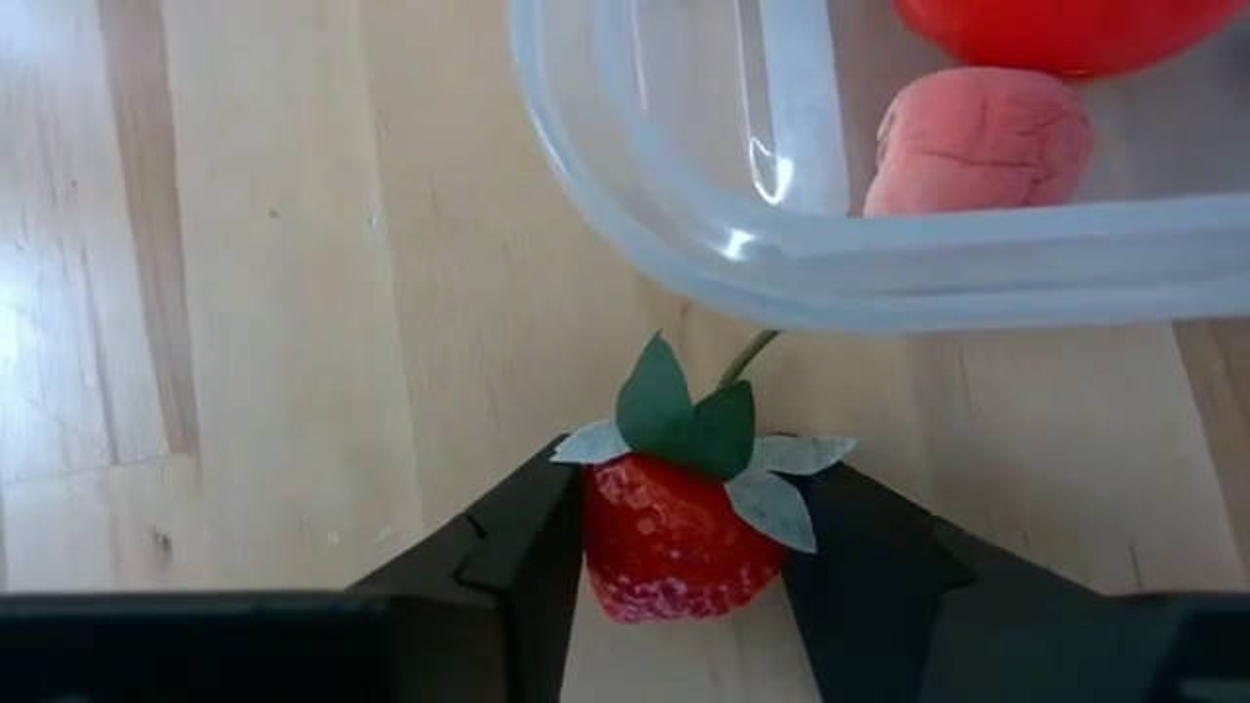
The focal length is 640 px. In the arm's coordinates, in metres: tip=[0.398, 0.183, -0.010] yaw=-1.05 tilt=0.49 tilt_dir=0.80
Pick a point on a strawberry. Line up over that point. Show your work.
Strawberry: pixel (680, 528)
Spot straight below the gripper: (688, 467)
Error right in the image ≈ 0.000 m
Error up in the image ≈ -0.007 m
Image right, in the arm's axes = (cos(yaw), sin(yaw)) = (cos(-1.05), sin(-1.05)) = (0.498, -0.867)
Image up, in the arm's axes = (-sin(yaw), cos(yaw)) = (0.867, 0.498)
Move = error right · image right + error up · image up = 0.000 · (0.498, -0.867) + (-0.007) · (0.867, 0.498) = (-0.006, -0.003) m
Goal = tip + move = (0.398, 0.183) + (-0.006, -0.003) = (0.392, 0.180) m
Distance to move = √((-0.006)² + (-0.003)²) = 0.007 m
Lined up already (within 0.02 m)? 0.007 < 0.02, so yes
